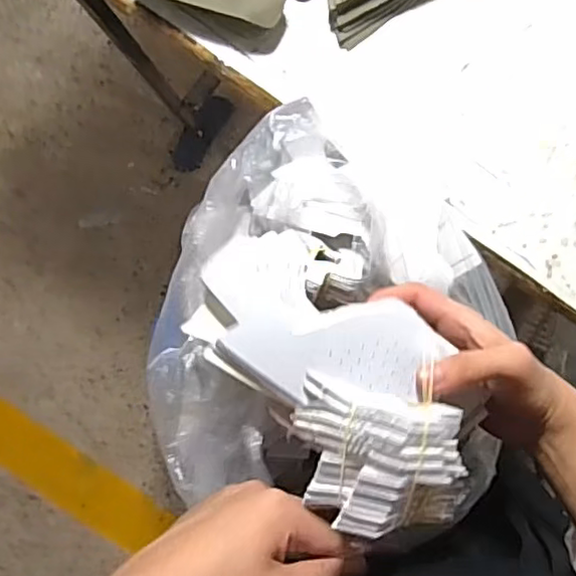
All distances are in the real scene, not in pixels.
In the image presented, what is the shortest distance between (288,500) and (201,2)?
0.399m

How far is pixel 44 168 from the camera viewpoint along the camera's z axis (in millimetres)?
1416

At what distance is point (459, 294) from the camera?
480 millimetres

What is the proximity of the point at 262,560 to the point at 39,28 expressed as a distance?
1.415m

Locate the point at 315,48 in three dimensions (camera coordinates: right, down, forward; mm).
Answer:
(26, -223, 562)

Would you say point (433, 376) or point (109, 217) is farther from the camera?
point (109, 217)

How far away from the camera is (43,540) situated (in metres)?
1.437

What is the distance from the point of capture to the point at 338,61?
0.563 m

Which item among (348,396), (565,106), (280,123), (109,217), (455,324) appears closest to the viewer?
(348,396)

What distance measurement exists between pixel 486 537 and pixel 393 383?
151 mm

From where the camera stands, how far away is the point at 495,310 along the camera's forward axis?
49.1cm

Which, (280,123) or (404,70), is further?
(404,70)

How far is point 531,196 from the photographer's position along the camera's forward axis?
0.544 meters

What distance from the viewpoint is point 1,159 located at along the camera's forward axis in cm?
146.7

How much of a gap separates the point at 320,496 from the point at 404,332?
0.350ft

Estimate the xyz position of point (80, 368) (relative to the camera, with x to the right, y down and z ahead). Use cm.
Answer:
(-42.1, 16.0, 142.7)

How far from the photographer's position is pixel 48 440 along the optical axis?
142.7 centimetres

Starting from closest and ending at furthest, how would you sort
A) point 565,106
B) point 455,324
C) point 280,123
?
1. point 455,324
2. point 280,123
3. point 565,106

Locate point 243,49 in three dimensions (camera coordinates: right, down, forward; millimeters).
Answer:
(-38, -217, 560)

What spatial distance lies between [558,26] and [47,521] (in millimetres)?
1360

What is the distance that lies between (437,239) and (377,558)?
0.235 meters

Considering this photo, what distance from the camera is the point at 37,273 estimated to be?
141.9 centimetres

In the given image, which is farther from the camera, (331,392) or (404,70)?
(404,70)
